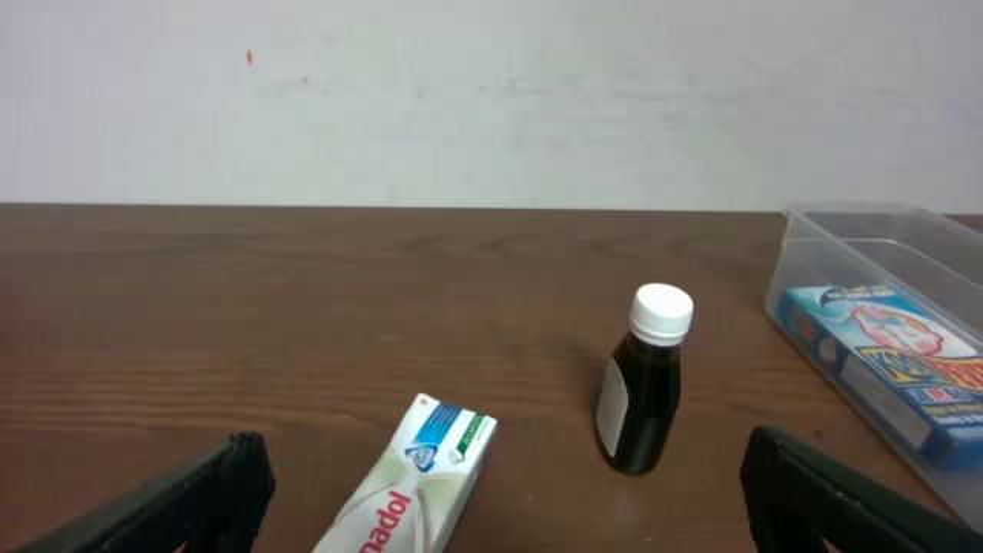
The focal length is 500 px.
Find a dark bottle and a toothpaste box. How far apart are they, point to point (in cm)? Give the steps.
Dark bottle: at (639, 389), depth ≈ 26.5 cm
Toothpaste box: at (401, 512), depth ≈ 23.4 cm
Offset across the image ≈ 13.1 cm
Depth offset = 26.5 - 23.4 = 3.1 cm
Total distance = sqrt(offset across the image^2 + depth offset^2) = sqrt(13.1^2 + 3.1^2) = 13.5 cm
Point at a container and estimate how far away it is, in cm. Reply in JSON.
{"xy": [876, 292], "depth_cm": 34.1}
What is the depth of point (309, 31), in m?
0.513
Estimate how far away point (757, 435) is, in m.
0.091
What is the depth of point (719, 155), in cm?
60.6
